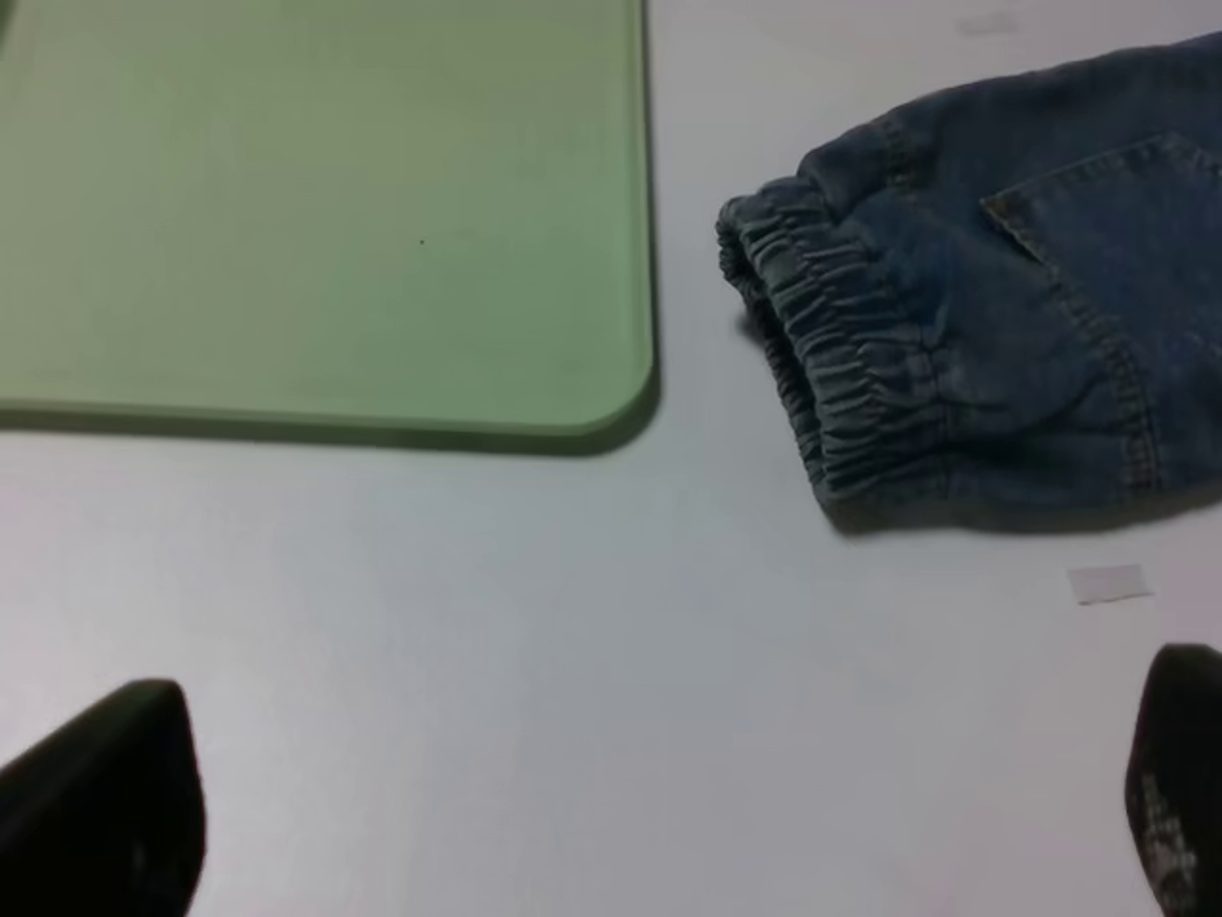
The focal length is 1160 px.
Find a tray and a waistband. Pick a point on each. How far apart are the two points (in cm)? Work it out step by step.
Tray: at (327, 191), depth ≈ 44.3 cm
Waistband: at (841, 365), depth ≈ 37.3 cm
Offset across the image ≈ 19.5 cm
Depth offset = 44.3 - 37.3 = 7.0 cm
Distance = √(offset across the image² + depth offset²) = √(19.5² + 7.0²) = 20.7 cm
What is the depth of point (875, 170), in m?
0.41
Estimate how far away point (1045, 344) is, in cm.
38.6
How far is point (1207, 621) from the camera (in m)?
0.39
